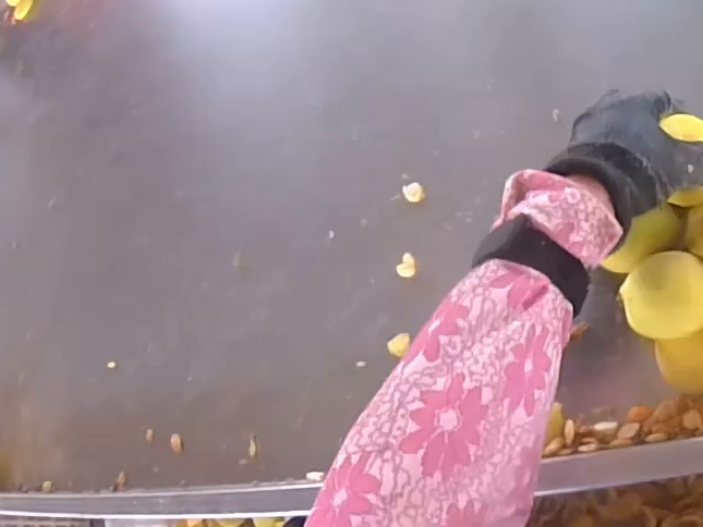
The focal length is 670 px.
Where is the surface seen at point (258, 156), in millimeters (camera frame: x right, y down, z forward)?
(-96, -102, 650)

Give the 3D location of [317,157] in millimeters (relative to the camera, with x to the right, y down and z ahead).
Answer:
(-34, -94, 606)

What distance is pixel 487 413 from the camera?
292 mm

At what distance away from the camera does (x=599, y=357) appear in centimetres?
44.9

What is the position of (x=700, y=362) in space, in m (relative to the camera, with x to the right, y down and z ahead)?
(0.214, 0.061, 0.370)

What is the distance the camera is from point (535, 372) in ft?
1.038

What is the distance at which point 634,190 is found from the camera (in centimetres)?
33.9

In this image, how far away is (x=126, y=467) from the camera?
0.654m

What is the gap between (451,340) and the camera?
308 mm

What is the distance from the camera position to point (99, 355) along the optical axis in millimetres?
708

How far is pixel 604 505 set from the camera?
2.200ft

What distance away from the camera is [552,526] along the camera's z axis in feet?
2.332
